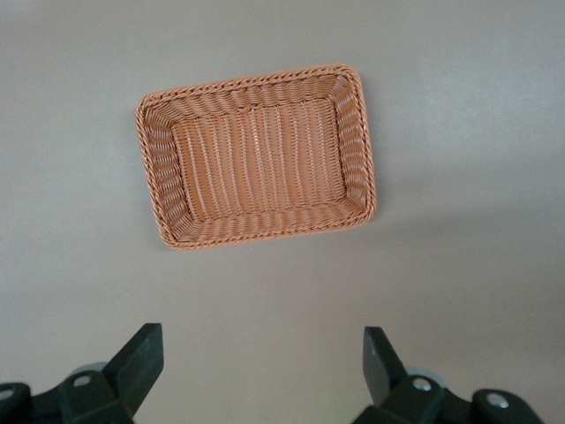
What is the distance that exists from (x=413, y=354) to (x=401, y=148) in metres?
0.38

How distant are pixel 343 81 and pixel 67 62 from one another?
17.83 inches

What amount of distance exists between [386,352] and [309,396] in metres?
0.60

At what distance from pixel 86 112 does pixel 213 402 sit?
22.49 inches

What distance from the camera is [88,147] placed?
1.905 feet

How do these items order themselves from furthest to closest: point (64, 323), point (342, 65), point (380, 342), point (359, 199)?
1. point (64, 323)
2. point (359, 199)
3. point (342, 65)
4. point (380, 342)

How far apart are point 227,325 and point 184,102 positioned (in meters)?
0.39

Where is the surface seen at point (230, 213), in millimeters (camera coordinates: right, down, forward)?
(-94, -4, 591)

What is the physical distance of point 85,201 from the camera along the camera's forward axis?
0.59m

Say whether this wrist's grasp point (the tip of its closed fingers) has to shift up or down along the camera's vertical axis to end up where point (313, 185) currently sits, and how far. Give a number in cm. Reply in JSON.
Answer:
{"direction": "up", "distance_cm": 11.4}

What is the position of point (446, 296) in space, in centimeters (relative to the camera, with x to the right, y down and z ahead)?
(28.9, 14.5, 61.1)

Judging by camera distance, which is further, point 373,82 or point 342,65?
point 373,82

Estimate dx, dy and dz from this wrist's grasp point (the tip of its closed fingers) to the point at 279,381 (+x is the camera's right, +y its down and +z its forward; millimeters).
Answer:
(-1, 249, 477)

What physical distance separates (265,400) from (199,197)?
0.40m

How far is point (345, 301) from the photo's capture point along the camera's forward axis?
61.6 cm

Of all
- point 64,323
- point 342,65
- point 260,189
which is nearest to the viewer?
point 342,65

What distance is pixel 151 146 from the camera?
53.0 centimetres

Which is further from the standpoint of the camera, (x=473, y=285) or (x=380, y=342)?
(x=473, y=285)

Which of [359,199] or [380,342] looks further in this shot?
[359,199]

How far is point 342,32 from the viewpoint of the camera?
547 millimetres

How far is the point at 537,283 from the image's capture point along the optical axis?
1.987ft

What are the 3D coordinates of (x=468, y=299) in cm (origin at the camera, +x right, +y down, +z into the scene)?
(33.0, 15.0, 61.2)

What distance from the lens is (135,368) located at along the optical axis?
124mm

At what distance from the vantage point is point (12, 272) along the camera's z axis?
2.018 ft

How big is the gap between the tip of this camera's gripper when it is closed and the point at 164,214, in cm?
42.2

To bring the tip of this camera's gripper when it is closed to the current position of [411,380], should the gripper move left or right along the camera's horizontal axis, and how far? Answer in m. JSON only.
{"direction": "right", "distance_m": 0.050}

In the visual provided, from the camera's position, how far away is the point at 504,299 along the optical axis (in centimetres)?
61.1
